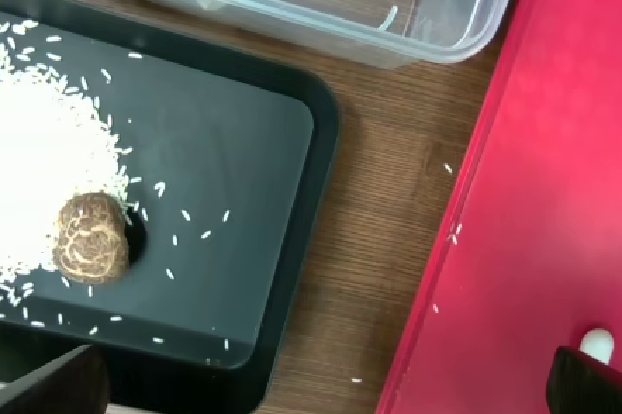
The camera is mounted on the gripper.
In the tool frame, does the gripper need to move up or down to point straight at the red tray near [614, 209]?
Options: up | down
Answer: down
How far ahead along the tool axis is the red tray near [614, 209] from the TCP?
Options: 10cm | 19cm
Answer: 19cm
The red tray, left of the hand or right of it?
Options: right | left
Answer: right
